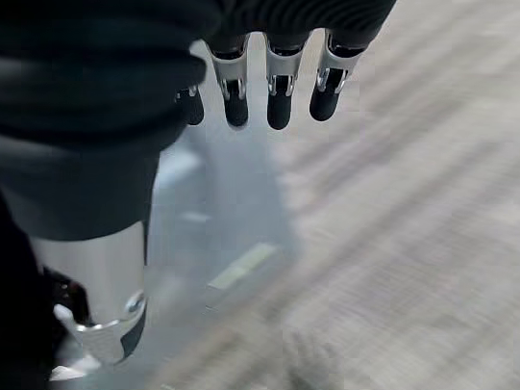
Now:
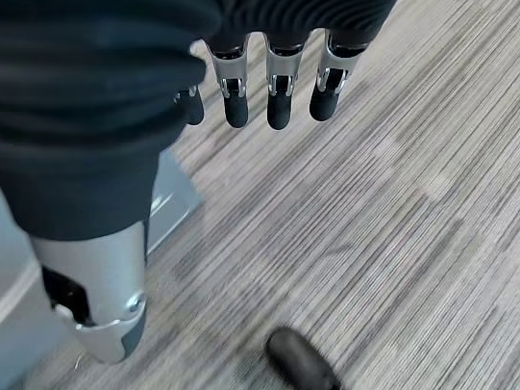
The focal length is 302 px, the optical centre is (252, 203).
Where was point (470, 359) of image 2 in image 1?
out of view
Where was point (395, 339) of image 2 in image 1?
out of view
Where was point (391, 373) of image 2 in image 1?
out of view
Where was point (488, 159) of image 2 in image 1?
out of view
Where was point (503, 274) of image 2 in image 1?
out of view
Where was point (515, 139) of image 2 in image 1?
out of view
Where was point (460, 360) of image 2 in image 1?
out of view
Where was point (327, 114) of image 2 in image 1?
on the gripper
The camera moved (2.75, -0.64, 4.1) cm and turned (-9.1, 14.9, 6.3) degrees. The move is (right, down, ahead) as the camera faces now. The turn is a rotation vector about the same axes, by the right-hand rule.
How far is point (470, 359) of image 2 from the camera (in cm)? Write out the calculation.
In image 1: out of view, so can't triangulate
Depth ≈ 48.5 cm
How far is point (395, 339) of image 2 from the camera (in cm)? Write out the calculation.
In image 1: out of view, so can't triangulate
Depth ≈ 49.4 cm
